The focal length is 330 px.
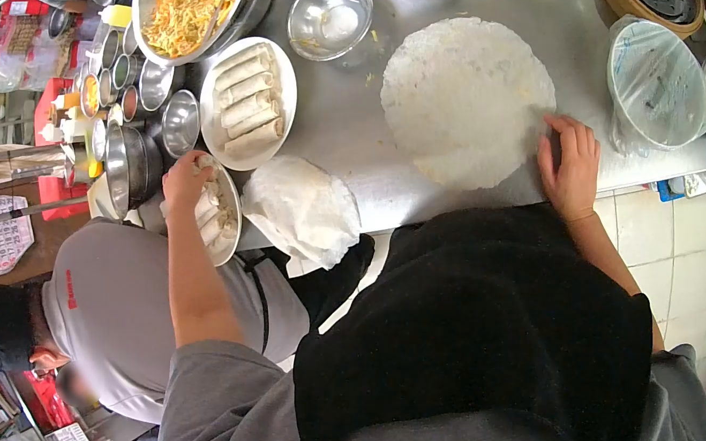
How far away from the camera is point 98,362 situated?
41.7 cm

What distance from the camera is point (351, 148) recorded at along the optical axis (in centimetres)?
52.8

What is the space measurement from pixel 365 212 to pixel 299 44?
0.305m

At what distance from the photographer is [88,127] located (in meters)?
0.799

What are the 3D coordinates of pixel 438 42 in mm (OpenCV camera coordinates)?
(129, -264, 430)

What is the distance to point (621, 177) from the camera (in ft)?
1.159

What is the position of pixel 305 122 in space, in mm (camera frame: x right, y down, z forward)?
(-82, -171, 552)

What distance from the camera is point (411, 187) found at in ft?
1.653

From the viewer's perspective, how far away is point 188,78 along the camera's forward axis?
2.200 ft

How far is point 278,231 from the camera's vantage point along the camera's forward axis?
62.3 cm

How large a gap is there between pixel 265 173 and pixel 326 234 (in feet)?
0.546

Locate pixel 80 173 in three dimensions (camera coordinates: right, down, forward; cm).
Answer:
(-113.0, -19.3, 101.5)

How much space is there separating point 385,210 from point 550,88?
12.70 inches

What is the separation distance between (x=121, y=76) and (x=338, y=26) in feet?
2.014

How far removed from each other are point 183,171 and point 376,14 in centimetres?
43.0

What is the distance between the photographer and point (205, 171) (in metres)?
0.583

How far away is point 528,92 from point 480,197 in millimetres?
172

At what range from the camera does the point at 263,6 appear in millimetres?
516
